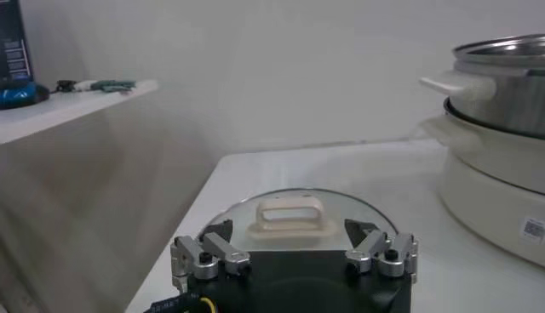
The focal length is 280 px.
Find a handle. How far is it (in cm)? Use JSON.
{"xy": [468, 87], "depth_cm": 28.7}
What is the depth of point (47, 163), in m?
0.777
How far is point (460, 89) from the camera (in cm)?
28.9
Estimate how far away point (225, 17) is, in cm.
60.3
